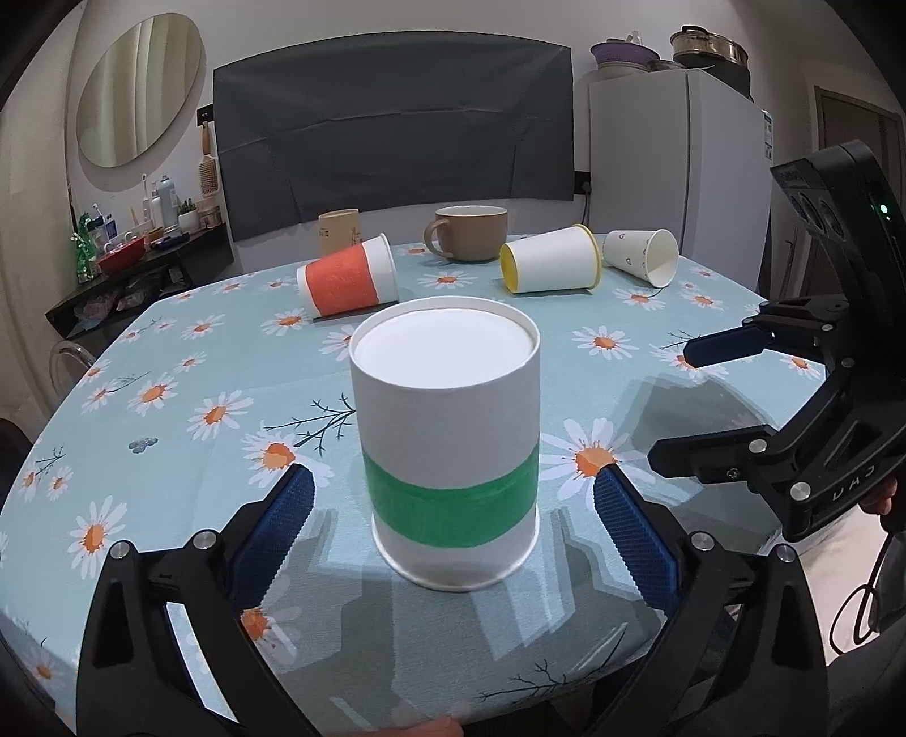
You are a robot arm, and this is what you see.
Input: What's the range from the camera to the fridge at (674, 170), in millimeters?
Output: About 689 mm
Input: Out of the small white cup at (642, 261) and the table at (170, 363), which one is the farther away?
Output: The small white cup
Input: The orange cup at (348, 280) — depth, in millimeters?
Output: About 297 mm
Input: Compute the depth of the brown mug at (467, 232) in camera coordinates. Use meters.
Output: About 0.418 m
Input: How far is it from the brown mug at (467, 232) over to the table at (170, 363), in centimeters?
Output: About 37.9 cm
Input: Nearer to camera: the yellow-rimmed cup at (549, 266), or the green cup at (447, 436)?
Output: The green cup
